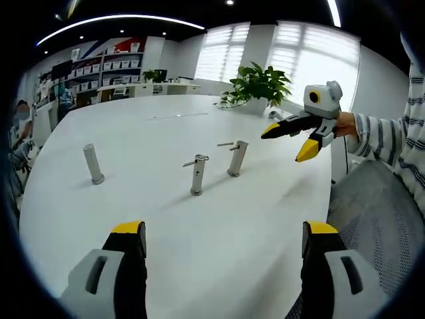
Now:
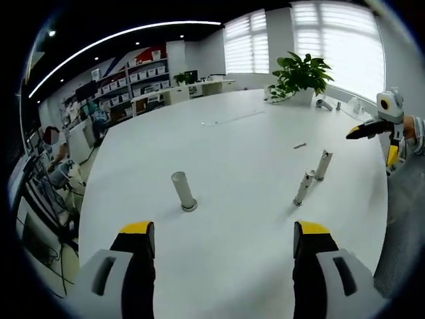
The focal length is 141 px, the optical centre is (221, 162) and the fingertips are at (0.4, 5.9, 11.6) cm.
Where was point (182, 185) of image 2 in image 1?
[92, 159]
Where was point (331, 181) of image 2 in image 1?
[247, 178]
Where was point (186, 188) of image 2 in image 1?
[94, 162]
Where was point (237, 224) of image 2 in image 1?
[128, 201]
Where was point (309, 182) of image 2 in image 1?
[198, 167]
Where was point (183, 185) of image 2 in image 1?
[92, 159]
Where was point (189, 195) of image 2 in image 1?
[98, 170]
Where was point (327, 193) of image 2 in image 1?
[237, 189]
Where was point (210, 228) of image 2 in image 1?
[105, 201]
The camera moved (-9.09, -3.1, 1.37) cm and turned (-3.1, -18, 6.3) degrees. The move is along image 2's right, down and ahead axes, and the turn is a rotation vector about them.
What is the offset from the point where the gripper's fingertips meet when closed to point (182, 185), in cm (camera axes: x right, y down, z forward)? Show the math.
In image 1: (92, 159)
Lens distortion: too large to triangulate
Depth ≈ 18.0 cm
Right of the camera ≈ -5.0 cm
Down from the camera ≈ 3.1 cm
Offset = (right, down, depth) - fingertips = (-5.0, 3.1, 18.0) - (0.4, 5.9, 11.6) = (-5.4, -2.8, 6.4) cm
Between the fingers? no
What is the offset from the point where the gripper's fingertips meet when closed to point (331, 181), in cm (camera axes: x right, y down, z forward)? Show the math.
In image 1: (247, 178)
Lens distortion: too large to triangulate
Depth ≈ 22.2 cm
Right of the camera ≈ 22.8 cm
Down from the camera ≈ 4.0 cm
Offset = (right, down, depth) - fingertips = (22.8, 4.0, 22.2) - (0.4, 5.9, 11.6) = (22.4, -1.9, 10.6) cm
Between the fingers? no
